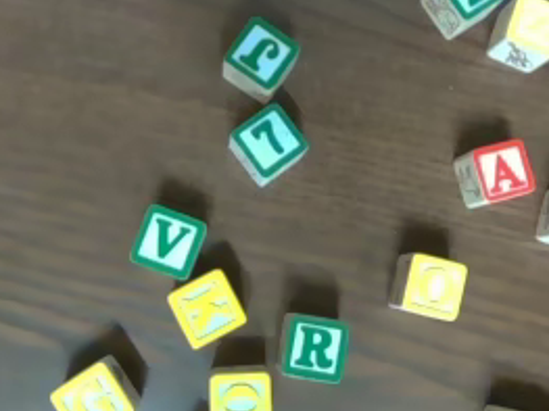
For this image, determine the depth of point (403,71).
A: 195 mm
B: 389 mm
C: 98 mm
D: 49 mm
B: 389 mm
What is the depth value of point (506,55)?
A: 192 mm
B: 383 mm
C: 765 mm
B: 383 mm
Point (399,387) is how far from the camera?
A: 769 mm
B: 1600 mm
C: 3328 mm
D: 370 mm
D: 370 mm
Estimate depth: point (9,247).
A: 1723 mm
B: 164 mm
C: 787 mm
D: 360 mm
D: 360 mm
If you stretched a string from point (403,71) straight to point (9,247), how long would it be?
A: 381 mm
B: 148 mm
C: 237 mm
C: 237 mm
